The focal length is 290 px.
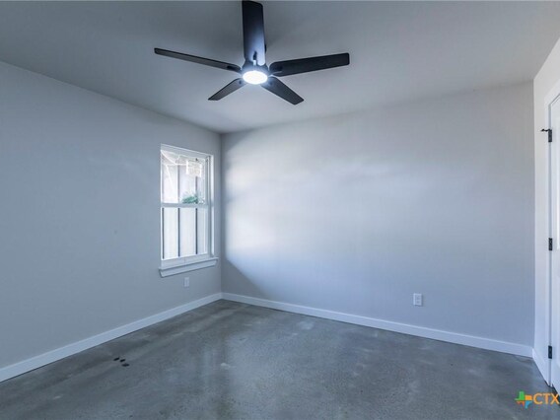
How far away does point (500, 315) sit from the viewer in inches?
106

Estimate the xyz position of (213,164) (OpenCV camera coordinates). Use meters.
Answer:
(-0.98, -0.68, 4.31)

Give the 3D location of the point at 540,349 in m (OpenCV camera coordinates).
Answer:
(2.15, 1.15, 2.35)

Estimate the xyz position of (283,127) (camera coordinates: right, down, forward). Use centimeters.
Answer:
(5, -110, 388)

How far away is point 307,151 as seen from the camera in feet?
12.2

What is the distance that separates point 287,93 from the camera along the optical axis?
2277mm

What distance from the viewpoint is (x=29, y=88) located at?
245 centimetres

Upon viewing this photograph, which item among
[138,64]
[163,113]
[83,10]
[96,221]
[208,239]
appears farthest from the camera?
[208,239]

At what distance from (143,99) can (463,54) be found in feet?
9.70

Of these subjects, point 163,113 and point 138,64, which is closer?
point 138,64

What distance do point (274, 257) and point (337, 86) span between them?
90.0 inches

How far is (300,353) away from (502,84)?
10.2ft

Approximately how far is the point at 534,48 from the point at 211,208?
12.5 ft

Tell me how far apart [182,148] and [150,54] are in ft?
5.54

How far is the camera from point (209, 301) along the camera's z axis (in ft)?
13.7

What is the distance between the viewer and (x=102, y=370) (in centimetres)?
242

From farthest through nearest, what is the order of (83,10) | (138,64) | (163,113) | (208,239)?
1. (208,239)
2. (163,113)
3. (138,64)
4. (83,10)

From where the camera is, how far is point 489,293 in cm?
273

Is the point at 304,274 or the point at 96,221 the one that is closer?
the point at 96,221

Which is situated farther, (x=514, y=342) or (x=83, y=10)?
(x=514, y=342)

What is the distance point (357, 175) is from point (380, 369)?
1991 millimetres

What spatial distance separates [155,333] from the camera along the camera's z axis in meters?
3.13

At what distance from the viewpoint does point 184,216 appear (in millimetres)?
4027
